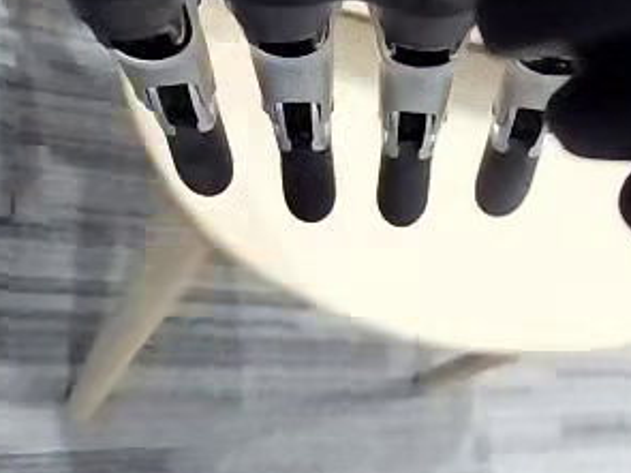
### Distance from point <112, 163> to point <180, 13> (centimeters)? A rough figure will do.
Around 61 cm, point to point.

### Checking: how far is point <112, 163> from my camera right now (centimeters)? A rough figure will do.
Roughly 70 cm.

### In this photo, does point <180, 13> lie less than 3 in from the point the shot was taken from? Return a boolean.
False

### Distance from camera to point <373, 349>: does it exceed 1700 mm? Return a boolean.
False

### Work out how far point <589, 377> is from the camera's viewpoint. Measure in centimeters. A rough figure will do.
The depth is 78 cm.

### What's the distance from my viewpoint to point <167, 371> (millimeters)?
Around 657 mm.

